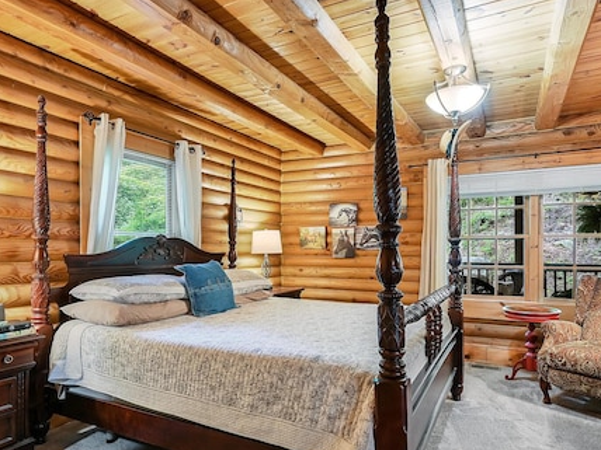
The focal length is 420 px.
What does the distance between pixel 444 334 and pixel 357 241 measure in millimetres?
2489

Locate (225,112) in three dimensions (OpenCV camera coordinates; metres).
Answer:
(-0.73, -1.07, 4.03)

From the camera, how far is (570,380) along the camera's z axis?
10.5 feet

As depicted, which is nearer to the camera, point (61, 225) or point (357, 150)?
point (61, 225)

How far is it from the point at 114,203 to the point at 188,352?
171 centimetres

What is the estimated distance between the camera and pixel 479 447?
2.66 m

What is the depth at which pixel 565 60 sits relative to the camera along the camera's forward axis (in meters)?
2.88

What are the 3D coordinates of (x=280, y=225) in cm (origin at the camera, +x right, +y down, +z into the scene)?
(-31, 1, 599)

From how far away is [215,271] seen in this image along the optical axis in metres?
3.50

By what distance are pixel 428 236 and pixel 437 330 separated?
2530 mm

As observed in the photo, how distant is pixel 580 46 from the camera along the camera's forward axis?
271 centimetres

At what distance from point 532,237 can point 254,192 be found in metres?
3.29

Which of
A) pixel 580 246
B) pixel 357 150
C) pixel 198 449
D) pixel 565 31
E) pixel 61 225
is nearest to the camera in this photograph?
pixel 198 449

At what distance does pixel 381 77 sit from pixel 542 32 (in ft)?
5.83

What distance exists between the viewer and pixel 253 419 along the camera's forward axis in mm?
1905

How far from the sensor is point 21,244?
2.80 meters

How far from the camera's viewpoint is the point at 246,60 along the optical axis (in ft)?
9.65

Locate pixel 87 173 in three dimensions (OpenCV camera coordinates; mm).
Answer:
(-1668, -402, 3208)

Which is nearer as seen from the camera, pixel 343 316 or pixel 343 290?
pixel 343 316

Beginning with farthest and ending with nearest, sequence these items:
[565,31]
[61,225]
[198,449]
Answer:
[61,225], [565,31], [198,449]

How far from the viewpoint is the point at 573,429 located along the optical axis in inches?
116

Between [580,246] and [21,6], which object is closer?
[21,6]

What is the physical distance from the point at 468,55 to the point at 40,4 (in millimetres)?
2619
